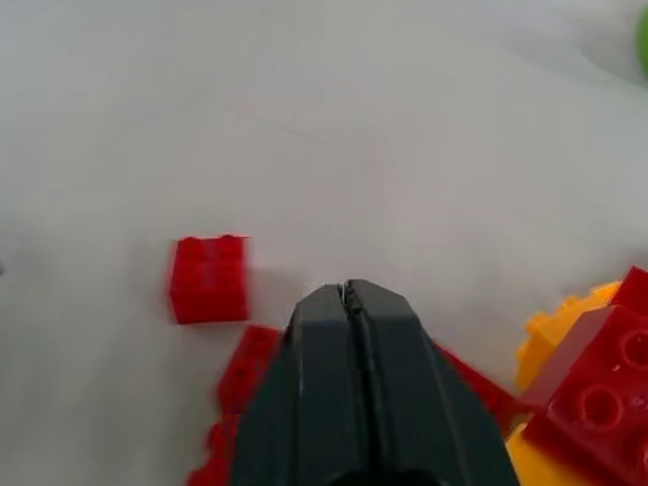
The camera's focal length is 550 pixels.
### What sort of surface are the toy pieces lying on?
a plain, pale grey-white surface

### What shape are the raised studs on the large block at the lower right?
round, with hollow centres

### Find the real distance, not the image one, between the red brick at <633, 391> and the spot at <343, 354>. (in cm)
7.2 cm

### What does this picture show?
A dark gripper points over a pale surface with red toy building bricks and some yellow-orange pieces, and part of something green shows at the upper right edge.

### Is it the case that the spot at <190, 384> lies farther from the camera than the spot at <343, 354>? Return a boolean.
true

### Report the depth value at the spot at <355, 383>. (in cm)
6.6 cm

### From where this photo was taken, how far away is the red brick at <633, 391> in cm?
10.7 cm

